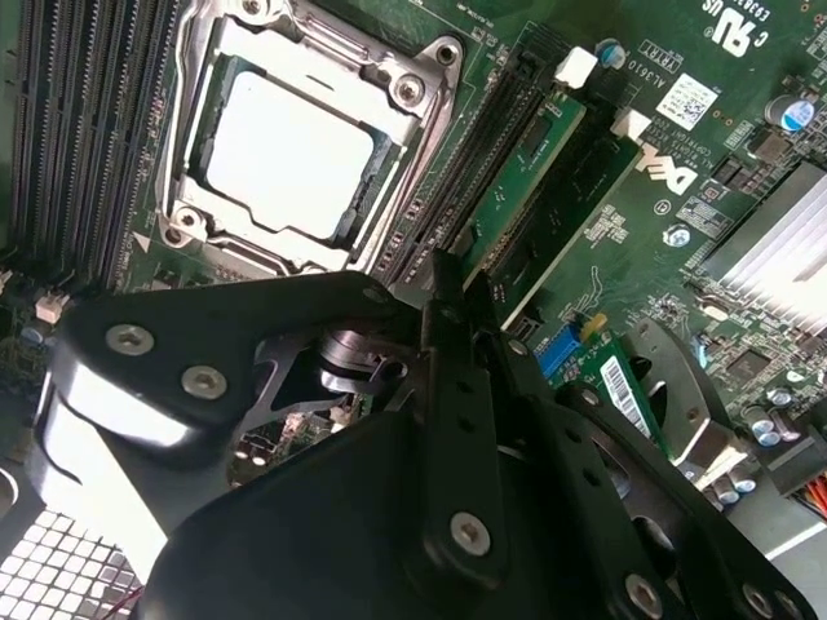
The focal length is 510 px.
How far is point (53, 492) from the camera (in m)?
0.082
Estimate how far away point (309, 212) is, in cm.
16.5
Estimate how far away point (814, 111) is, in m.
0.139
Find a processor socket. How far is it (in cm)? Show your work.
Pixel: (308, 125)
Endpoints: (174, 113), (423, 170)
Apparent span = √((423 - 174)² + (170 - 113)²) = 255 px
True span ≈ 7.8 cm
Distance = focal length × true span / apparent span = 510 × 7.8 / 255 = 15.6 cm
